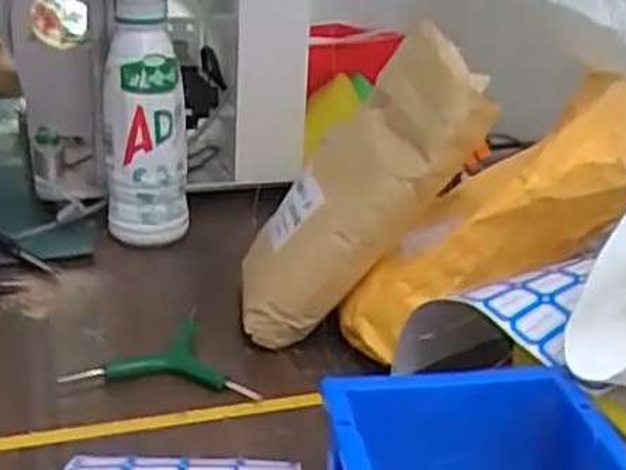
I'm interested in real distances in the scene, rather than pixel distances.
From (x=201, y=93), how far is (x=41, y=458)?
18.17 inches

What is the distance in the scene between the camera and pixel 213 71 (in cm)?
88.3

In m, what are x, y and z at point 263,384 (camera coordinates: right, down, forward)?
(-0.033, 0.099, 0.584)

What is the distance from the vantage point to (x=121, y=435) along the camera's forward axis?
0.50 meters

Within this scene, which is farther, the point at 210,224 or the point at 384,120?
the point at 210,224

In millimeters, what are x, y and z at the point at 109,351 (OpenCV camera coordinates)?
(-133, 76, 576)

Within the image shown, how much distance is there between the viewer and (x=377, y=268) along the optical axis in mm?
569

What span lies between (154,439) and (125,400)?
3.8 centimetres

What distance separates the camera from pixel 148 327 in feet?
1.98

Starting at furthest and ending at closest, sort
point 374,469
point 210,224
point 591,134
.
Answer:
1. point 210,224
2. point 591,134
3. point 374,469

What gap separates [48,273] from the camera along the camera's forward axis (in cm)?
68.1

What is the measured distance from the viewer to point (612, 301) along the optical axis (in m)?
0.42

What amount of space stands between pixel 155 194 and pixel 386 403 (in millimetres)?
366

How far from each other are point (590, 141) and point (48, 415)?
355mm

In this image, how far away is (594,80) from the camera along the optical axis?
0.64 metres

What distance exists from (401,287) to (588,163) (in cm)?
13.5

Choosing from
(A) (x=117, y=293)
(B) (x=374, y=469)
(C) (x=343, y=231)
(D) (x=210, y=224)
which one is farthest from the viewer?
(D) (x=210, y=224)

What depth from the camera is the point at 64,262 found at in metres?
0.71

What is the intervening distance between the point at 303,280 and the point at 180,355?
9.3cm

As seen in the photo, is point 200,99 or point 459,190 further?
point 200,99

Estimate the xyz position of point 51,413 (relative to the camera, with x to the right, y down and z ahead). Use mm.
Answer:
(-153, 104, 513)

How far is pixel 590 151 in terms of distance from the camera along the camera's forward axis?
0.52 meters

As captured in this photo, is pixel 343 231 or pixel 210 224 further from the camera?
pixel 210 224
